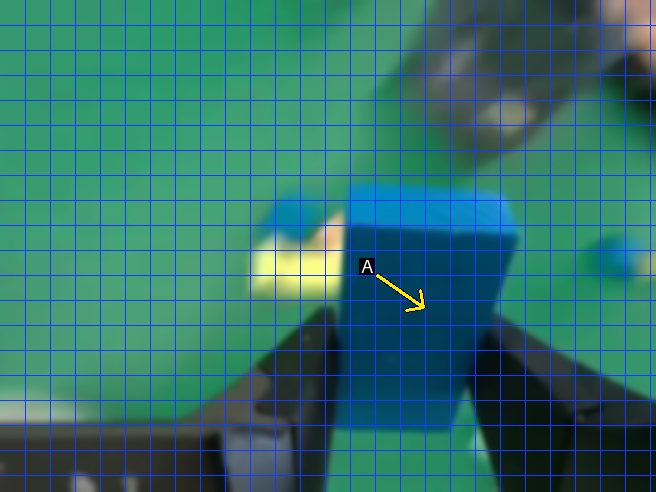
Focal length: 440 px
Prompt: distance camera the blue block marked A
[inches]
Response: About 3.4 in.

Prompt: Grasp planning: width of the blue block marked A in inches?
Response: Probably around 1.2 in.

